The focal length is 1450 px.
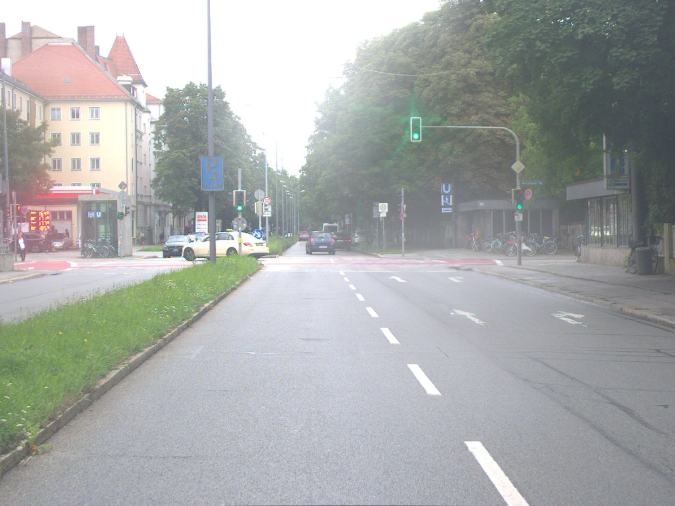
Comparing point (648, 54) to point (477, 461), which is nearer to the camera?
point (477, 461)

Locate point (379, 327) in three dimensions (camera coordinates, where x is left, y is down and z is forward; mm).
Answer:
(-650, 1140, 22111)

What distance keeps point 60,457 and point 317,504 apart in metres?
2.32

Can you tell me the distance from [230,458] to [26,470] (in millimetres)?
1377

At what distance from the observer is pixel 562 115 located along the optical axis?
34222 mm

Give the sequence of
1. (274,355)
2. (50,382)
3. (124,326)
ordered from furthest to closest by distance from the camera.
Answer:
1. (274,355)
2. (124,326)
3. (50,382)

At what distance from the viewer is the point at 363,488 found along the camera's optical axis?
8.59 m

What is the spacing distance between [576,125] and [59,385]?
24241 millimetres

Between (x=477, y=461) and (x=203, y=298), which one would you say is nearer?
(x=477, y=461)

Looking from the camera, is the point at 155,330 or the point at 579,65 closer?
the point at 155,330

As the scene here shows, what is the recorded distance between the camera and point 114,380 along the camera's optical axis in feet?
44.0

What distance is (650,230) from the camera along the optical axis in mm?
42828

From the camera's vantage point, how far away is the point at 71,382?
1138 centimetres

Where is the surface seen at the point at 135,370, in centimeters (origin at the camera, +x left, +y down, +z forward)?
(203, 117, 1448)

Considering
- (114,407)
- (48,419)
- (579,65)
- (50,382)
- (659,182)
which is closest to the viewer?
(48,419)

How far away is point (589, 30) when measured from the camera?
28164mm

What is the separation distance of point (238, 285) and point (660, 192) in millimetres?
15624

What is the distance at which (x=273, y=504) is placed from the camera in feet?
26.2

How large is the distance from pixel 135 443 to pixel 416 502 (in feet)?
9.38

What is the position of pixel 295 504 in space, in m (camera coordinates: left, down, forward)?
(0.23, 1.39, 8.03)

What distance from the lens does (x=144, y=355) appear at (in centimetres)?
1575

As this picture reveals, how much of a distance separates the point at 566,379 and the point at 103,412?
5087 mm

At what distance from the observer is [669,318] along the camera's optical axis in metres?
25.7
